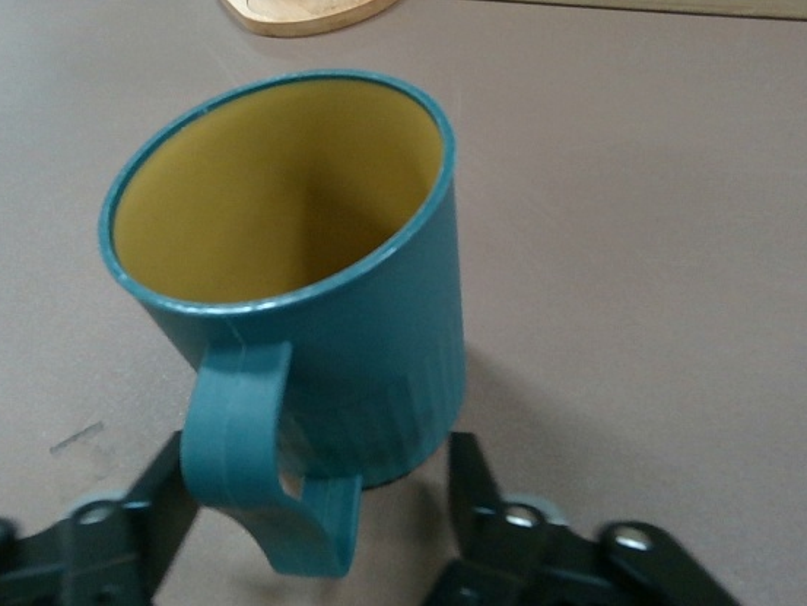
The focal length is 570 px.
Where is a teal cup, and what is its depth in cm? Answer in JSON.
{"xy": [277, 227], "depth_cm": 18.0}
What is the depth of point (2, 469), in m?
0.203
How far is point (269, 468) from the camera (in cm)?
9.3
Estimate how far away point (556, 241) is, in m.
0.226
